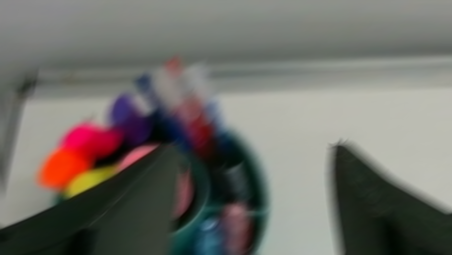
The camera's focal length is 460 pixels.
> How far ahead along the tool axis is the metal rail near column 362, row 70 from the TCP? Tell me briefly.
Around 27.9 cm to go.
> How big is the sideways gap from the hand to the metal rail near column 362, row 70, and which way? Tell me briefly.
Just about 11.2 cm right.
